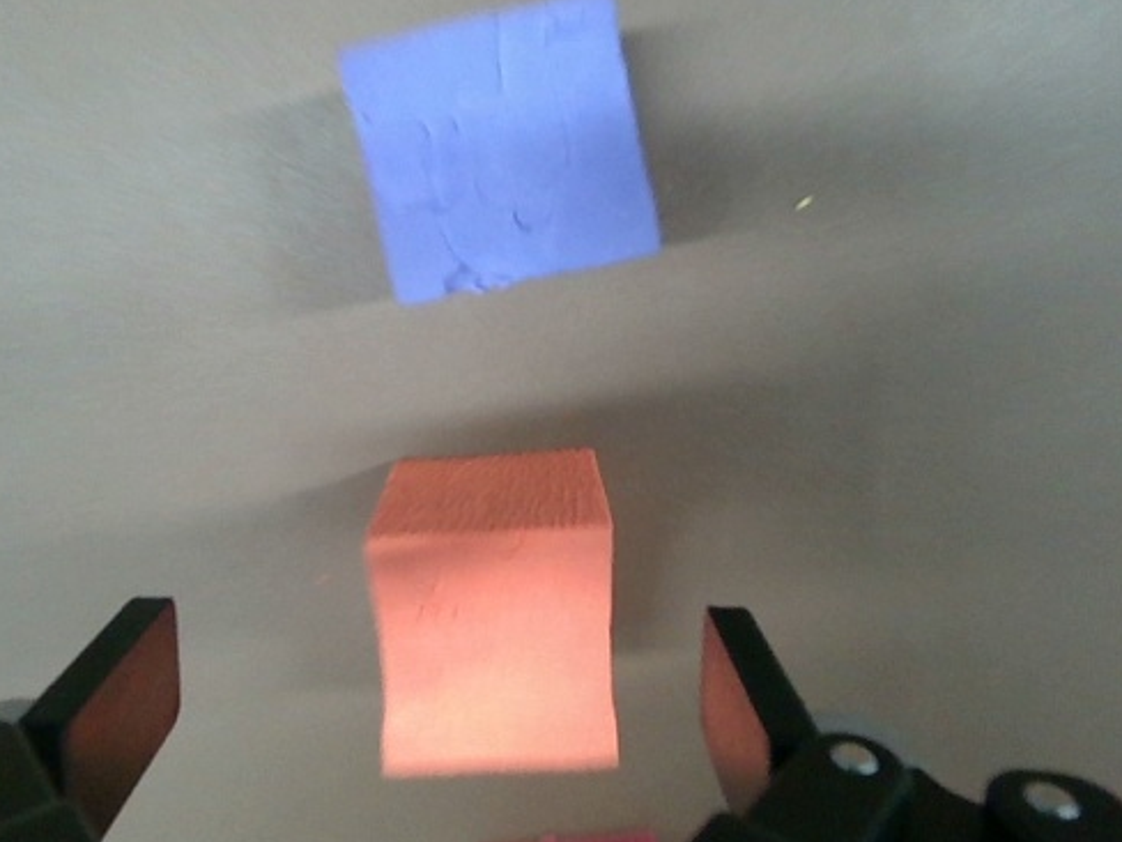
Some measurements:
1 inch: is the purple-blue cube at (497, 125) wider than that?
Yes

Give me the range from the camera to the purple-blue cube at (497, 125). No need to be exact.
8 inches

Estimate depth: the orange block at (486, 548). No need to be exact.
8 inches

